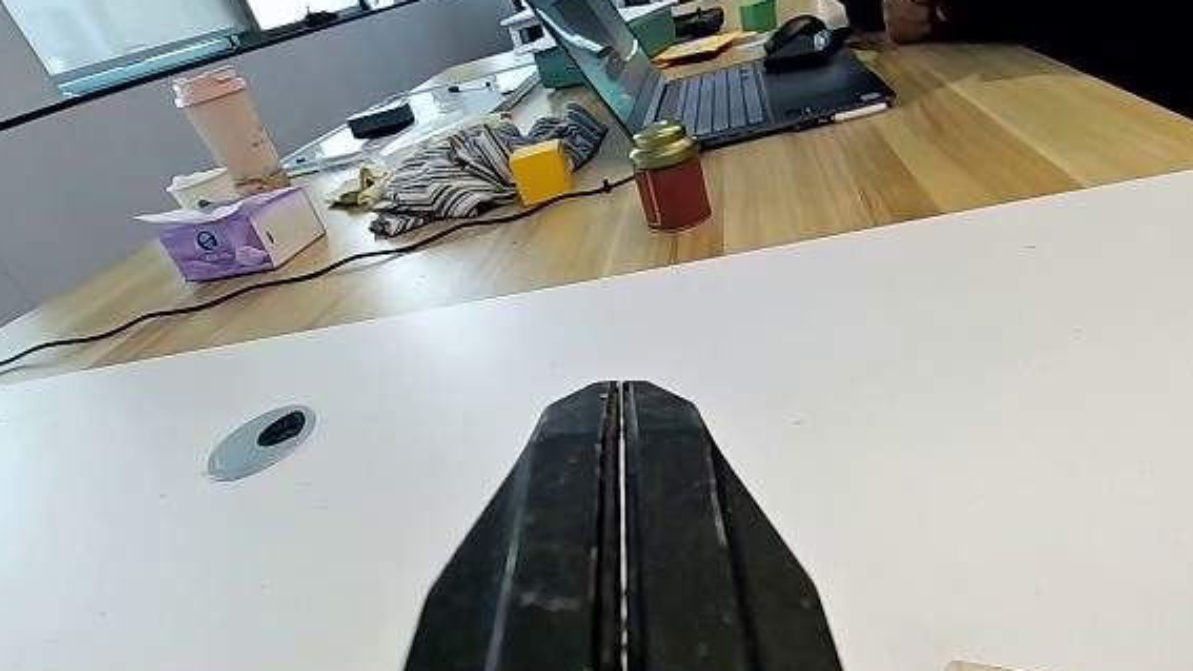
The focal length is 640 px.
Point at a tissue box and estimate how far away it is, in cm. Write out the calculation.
Pixel: (257, 232)
Edge pixels: (226, 201), (240, 274)
Apparent size = sqrt((240 - 226)**2 + (274 - 201)**2) = 74 px
Physical size ~ 7.6 cm
Depth = focal length * physical size / apparent size = 640 * 7.6 / 74 = 65.7 cm
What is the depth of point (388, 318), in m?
0.473
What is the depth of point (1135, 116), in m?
0.454
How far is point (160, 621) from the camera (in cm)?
26.7
